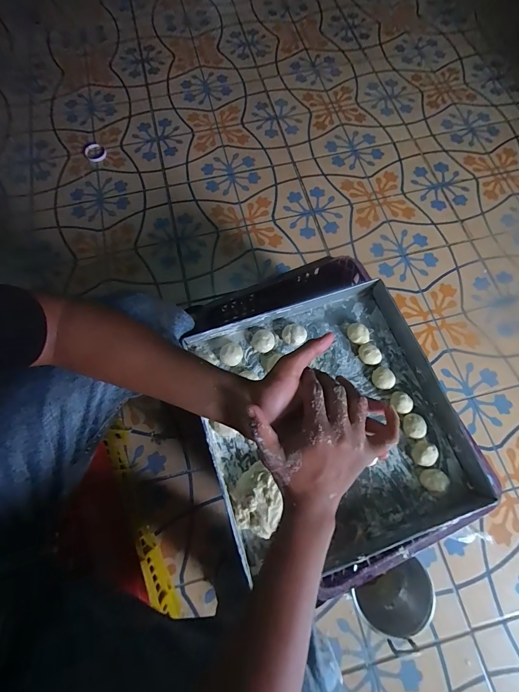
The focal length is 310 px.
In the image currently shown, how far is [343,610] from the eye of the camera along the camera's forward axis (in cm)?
78.1

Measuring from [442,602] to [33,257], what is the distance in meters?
1.54

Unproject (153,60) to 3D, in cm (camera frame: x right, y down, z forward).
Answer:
(-44.1, -117.8, 123.5)

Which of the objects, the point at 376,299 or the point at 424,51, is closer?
the point at 376,299

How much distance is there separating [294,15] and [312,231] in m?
1.12

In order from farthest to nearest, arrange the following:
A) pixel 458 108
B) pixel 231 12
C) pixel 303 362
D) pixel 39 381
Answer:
pixel 231 12 > pixel 458 108 > pixel 39 381 > pixel 303 362

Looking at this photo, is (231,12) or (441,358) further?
(231,12)

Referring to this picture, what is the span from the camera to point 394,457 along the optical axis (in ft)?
2.03

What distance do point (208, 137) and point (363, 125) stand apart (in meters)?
0.61

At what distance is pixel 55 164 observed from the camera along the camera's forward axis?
3.919ft

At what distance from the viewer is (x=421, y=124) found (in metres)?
1.25

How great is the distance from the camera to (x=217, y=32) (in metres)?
1.24

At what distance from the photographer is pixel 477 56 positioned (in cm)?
130.9

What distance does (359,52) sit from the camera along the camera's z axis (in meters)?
1.30

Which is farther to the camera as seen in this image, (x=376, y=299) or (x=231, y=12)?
(x=231, y=12)

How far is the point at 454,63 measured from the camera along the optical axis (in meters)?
1.29

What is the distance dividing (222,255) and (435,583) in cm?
107.5

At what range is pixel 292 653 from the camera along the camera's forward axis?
0.28 meters

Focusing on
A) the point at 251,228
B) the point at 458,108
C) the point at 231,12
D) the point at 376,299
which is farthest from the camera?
the point at 231,12

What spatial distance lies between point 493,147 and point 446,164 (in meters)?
0.20

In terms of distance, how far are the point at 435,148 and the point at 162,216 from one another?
107.8cm

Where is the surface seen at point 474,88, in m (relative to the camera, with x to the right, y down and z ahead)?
(0.873, -1.051, 1.262)

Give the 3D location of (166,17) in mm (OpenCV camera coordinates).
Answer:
(-382, -1341, 1216)
